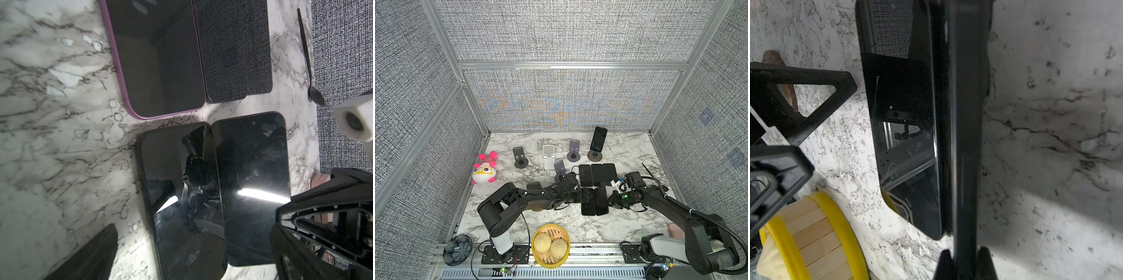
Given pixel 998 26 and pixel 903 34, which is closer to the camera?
pixel 998 26

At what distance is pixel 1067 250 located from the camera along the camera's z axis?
109mm

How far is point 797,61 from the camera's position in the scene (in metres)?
0.28

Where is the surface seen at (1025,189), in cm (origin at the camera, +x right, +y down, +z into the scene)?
(4.4, 2.3, 11.5)

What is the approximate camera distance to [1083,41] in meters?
0.08

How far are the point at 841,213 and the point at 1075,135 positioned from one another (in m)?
0.29

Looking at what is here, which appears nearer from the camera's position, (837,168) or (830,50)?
(830,50)

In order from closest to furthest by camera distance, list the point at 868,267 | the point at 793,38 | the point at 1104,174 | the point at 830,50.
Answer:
the point at 1104,174
the point at 830,50
the point at 793,38
the point at 868,267

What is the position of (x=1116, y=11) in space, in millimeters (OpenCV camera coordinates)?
(58, -39, 70)

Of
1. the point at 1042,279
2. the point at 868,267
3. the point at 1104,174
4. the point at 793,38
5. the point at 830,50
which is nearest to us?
the point at 1104,174

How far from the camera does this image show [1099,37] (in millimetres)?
76

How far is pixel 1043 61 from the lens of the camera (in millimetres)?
91

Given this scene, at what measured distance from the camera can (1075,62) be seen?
8.3cm

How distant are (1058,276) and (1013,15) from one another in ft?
0.38

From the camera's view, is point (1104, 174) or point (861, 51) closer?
point (1104, 174)

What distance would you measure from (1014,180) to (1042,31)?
66 mm

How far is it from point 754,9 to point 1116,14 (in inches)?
16.01

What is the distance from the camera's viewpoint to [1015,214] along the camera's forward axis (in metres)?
0.12

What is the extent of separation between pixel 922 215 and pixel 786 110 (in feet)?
0.43

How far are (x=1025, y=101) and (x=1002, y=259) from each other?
9.0cm

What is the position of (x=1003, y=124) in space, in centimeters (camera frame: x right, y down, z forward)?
(3.2, -0.7, 11.3)

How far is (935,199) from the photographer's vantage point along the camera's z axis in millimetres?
155

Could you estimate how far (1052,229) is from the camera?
0.364 feet
